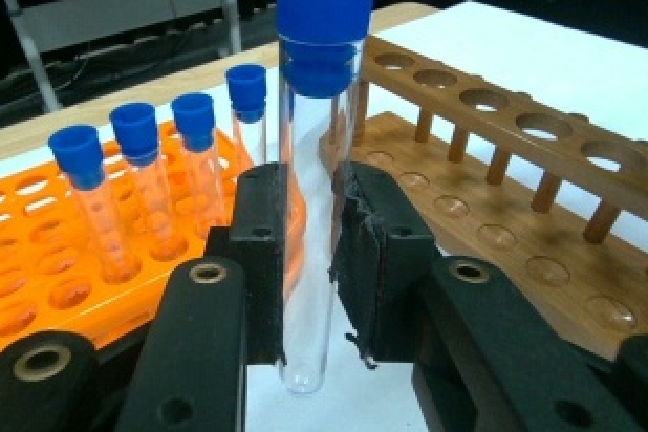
Q1. If someone blew on the blue cap at x=74, y=145 from the side facing away from the middle of the photo, which way would it drift in the image, left or right?
(A) left
(B) right
A1. (B)

Q2. For someone facing the lens head-on, which arm, right or left, could reach the blue cap at x=74, y=145 without crossing their body?
(A) left
(B) right
A2. (B)

